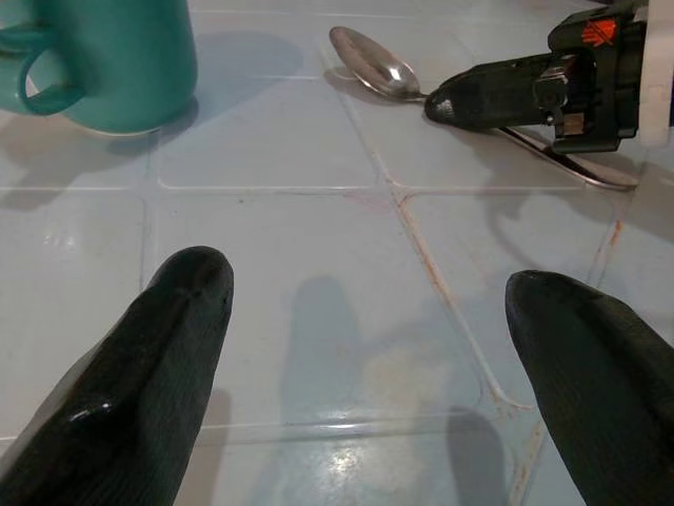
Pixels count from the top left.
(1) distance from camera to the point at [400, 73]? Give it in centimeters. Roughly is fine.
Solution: Depth: 26 cm.
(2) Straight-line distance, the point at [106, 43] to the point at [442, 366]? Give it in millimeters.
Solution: Roughly 179 mm in a straight line.
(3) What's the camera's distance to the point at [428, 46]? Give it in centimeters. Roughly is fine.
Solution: Roughly 31 cm from the viewpoint.
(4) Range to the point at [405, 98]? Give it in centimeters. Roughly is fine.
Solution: Maybe 26 cm.
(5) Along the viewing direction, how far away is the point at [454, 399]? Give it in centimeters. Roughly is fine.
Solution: Depth: 13 cm.
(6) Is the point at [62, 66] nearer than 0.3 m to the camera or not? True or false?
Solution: true
